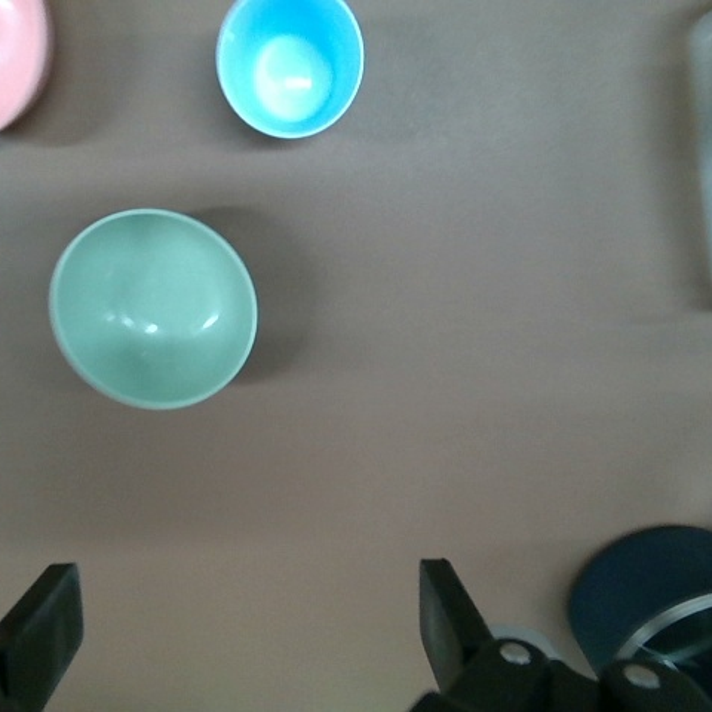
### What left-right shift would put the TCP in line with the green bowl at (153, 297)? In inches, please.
3.4 inches left or so.

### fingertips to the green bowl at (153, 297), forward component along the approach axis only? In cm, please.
Close to 26.2 centimeters.

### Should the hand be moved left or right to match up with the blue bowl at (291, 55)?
Right, judging by the image.

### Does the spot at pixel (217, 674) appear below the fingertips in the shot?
Yes.

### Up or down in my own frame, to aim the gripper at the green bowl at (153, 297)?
Move the gripper up.

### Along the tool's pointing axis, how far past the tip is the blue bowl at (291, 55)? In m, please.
The blue bowl at (291, 55): 0.229 meters.

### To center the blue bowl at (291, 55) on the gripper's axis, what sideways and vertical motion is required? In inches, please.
Move 0.5 inches right and 9.0 inches up.

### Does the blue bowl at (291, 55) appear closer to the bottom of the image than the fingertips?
No.

